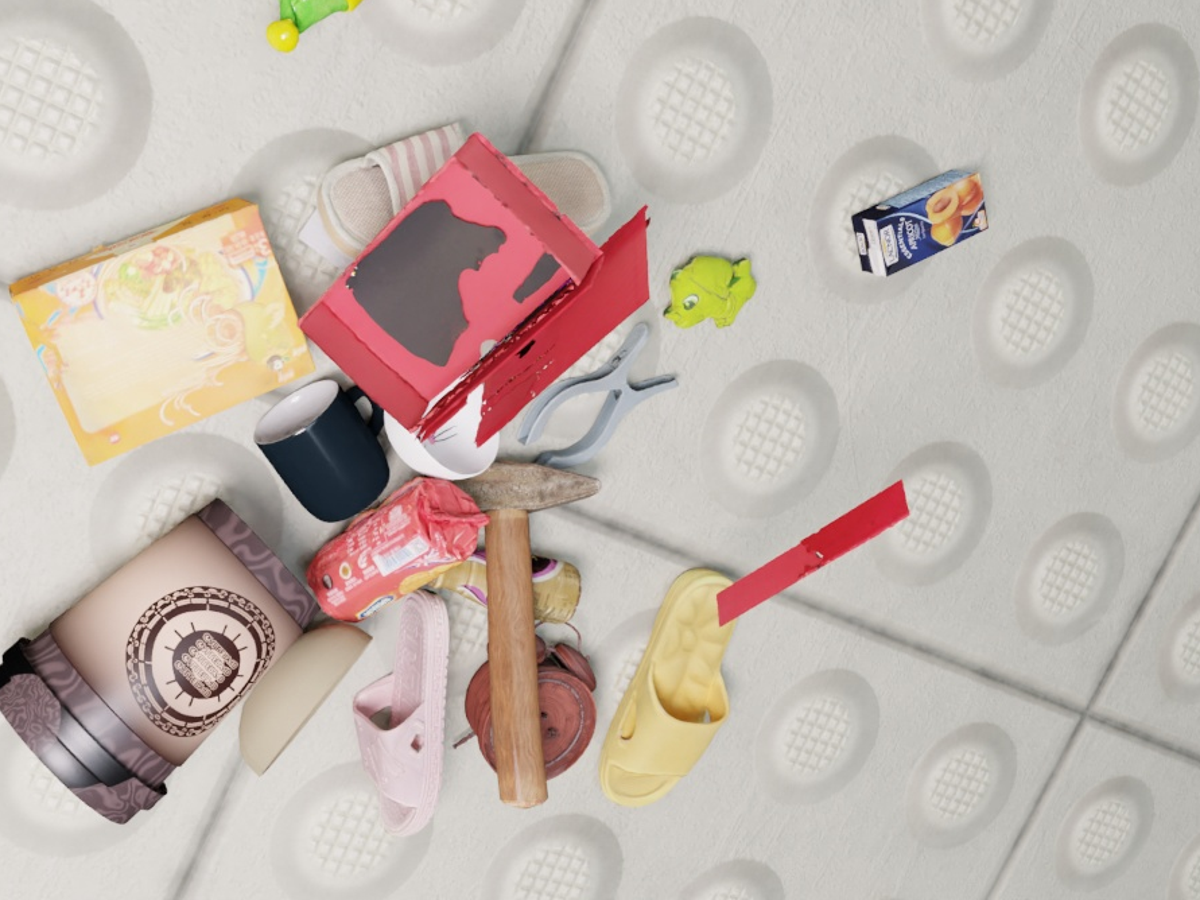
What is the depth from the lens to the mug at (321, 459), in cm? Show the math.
Opposite edges: (291, 392), (372, 504)
Actual size across the view ~ 11.7 cm
Size in pixels = sqrt((372 - 291)**2 + (504 - 392)**2) = 138 px
Focal length ~ 1240 px
Distance from the camera = focal length * actual size / size in pixels = 1240 * 11.7 / 138 = 105.1 cm
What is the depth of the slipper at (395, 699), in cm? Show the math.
Opposite edges: (409, 594), (395, 836)
Actual size across the view ~ 22.1 cm
Size in pixels = sqrt((409 - 395)**2 + (836 - 594)**2) = 242 px
Distance from the camera = focal length * actual size / size in pixels = 1240 * 22.1 / 242 = 113.2 cm
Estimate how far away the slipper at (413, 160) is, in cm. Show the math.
Opposite edges: (300, 232), (609, 189)
Actual size across the view ~ 26.1 cm
Size in pixels = sqrt((609 - 300)**2 + (232 - 189)**2) = 312 px
Distance from the camera = focal length * actual size / size in pixels = 1240 * 26.1 / 312 = 103.7 cm
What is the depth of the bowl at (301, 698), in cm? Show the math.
Opposite edges: (358, 627), (246, 765)
Actual size across the view ~ 15.4 cm
Size in pixels = sqrt((358 - 246)**2 + (765 - 627)**2) = 178 px
Distance from the camera = focal length * actual size / size in pixels = 1240 * 15.4 / 178 = 107.3 cm
